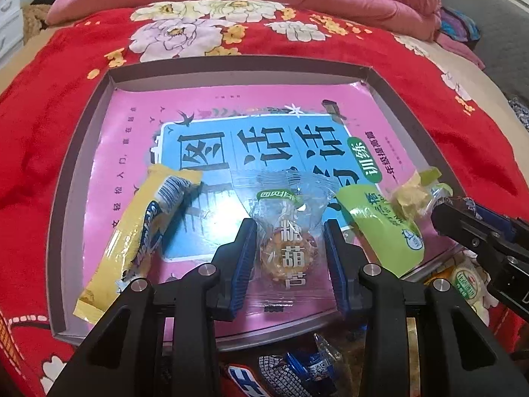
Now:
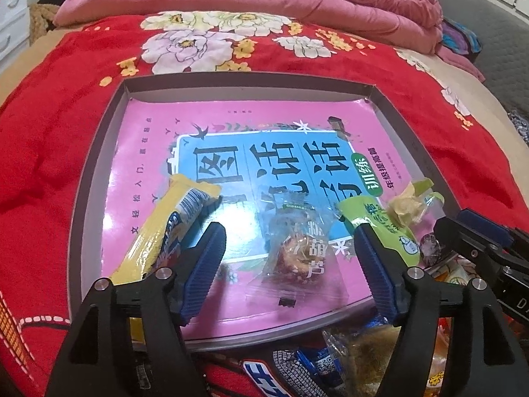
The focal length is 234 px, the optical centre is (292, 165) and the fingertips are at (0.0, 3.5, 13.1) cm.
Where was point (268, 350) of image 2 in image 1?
[253, 356]
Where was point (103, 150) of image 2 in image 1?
[86, 142]
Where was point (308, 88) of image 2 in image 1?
[301, 71]
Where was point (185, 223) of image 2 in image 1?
[166, 213]
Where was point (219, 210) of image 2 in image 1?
[202, 199]
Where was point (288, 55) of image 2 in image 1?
[280, 39]
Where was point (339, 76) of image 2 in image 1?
[334, 58]
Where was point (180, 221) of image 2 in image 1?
[160, 211]
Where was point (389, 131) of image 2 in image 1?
[388, 115]
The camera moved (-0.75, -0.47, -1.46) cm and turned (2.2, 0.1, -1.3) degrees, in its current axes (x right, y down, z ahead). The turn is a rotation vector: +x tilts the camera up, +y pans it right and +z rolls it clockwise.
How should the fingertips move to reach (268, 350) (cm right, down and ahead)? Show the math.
In image 1: (253, 356)
Lens distortion: too large to triangulate
Depth by eye ≈ 9.0 cm
Right of the camera ≈ -1.2 cm
Down from the camera ≈ 9.4 cm
From the fingertips = (right, down, depth) − fingertips = (-1.2, 9.4, 9.0) − (0.0, 3.5, 13.1) = (-1.2, 5.9, -4.1) cm
Between the fingers? no
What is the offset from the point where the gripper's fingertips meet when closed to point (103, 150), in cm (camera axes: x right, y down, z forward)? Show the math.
In image 1: (86, 142)
Lens distortion: too large to triangulate
Depth by eye ≈ 14.1 cm
Right of the camera ≈ -15.0 cm
Down from the camera ≈ -1.2 cm
From the fingertips = (right, down, depth) − fingertips = (-15.0, -1.2, 14.1) − (0.0, 3.5, 13.1) = (-15.0, -4.7, 1.0) cm
Between the fingers? no
